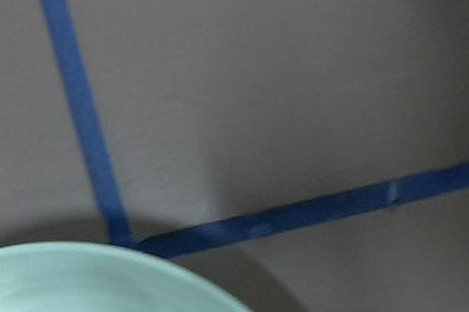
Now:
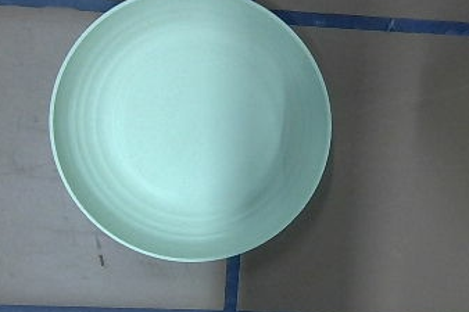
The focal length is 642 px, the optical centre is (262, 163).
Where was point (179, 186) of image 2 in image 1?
out of view
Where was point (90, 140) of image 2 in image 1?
out of view
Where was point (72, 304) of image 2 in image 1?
out of view
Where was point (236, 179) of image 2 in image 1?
out of view
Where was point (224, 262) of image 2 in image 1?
out of view
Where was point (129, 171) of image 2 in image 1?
out of view
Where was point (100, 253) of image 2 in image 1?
out of view
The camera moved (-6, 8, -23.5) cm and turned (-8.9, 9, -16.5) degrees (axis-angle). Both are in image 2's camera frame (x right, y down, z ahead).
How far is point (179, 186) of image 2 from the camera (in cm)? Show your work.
Same point in image 1: out of view, so can't triangulate
Depth: about 49.3 cm
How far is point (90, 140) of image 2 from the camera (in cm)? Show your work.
Same point in image 1: out of view, so can't triangulate
Depth: about 47.4 cm
